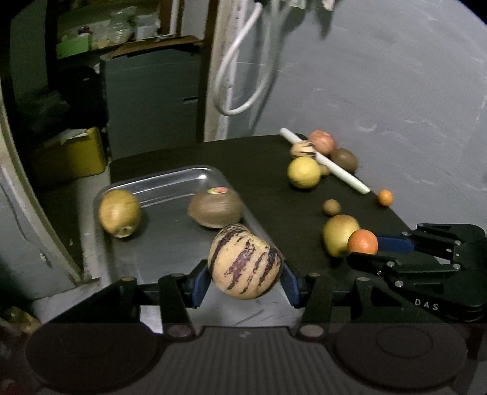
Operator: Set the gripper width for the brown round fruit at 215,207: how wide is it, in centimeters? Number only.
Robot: 7.0
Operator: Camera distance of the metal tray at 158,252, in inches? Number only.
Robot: 10.2
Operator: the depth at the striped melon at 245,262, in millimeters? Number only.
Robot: 130
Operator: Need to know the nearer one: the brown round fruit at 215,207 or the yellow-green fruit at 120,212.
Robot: yellow-green fruit
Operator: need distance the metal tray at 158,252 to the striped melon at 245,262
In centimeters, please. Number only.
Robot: 16.8
